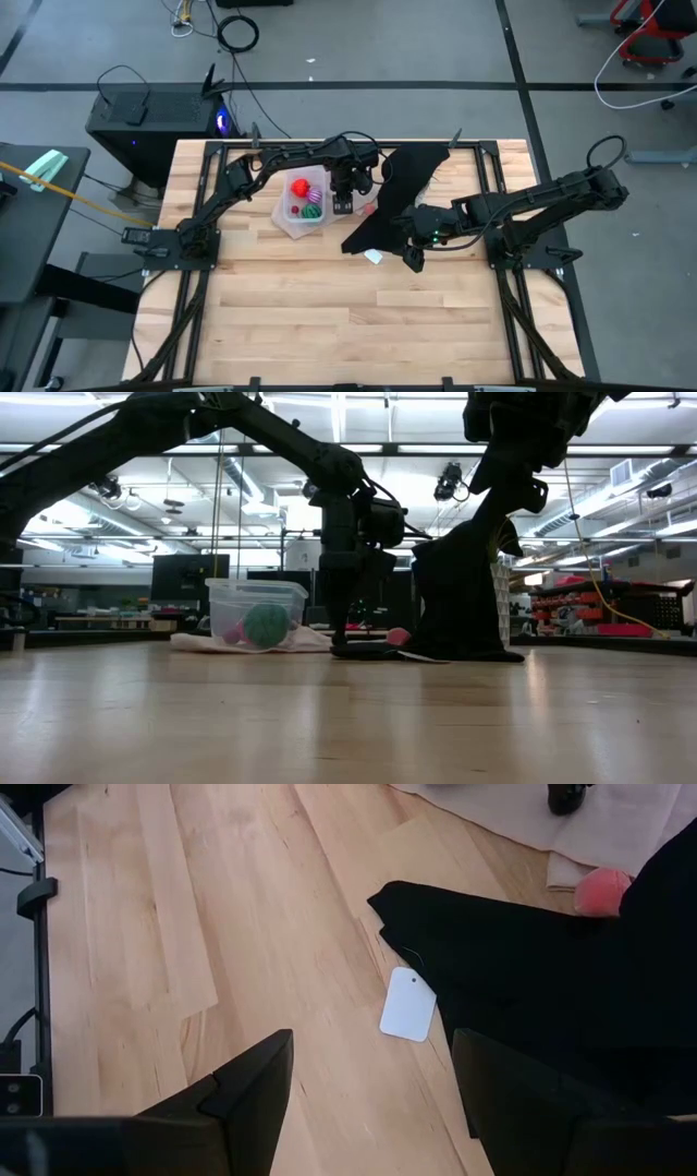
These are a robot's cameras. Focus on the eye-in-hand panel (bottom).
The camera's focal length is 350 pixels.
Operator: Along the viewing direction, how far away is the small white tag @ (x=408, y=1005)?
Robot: 26.3 cm.
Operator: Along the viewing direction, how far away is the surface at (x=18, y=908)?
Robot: 43.8 cm.
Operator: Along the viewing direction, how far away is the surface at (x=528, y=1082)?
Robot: 7.1 cm.
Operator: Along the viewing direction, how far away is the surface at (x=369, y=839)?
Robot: 31.7 cm.
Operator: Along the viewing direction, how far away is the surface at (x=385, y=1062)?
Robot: 25.8 cm.
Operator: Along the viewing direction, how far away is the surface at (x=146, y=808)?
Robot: 43.0 cm.
